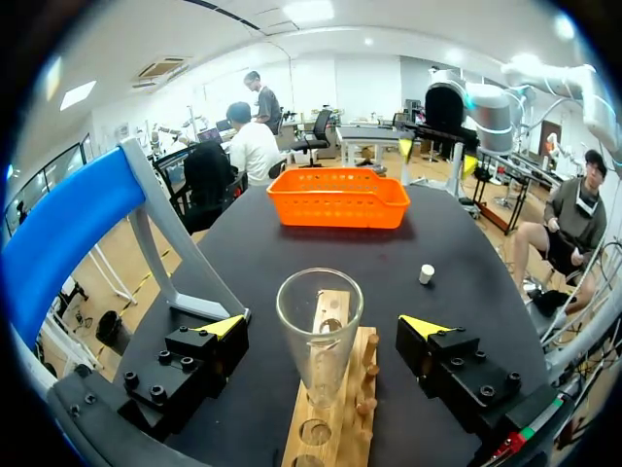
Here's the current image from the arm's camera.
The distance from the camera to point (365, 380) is 15.7 cm.
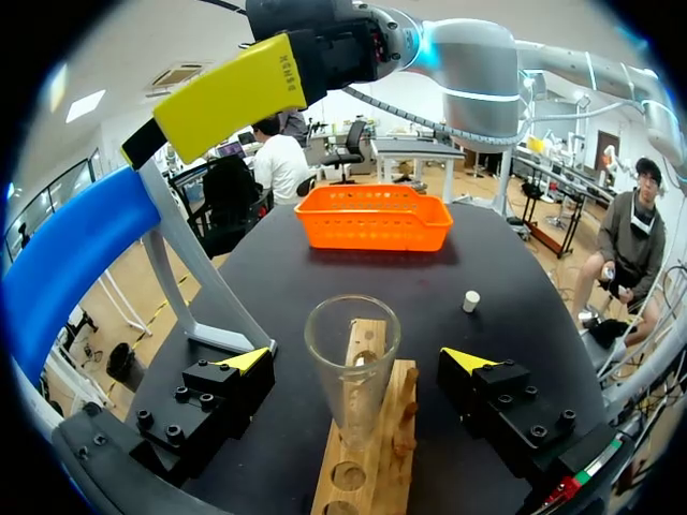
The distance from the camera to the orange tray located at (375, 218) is 38.9 cm.
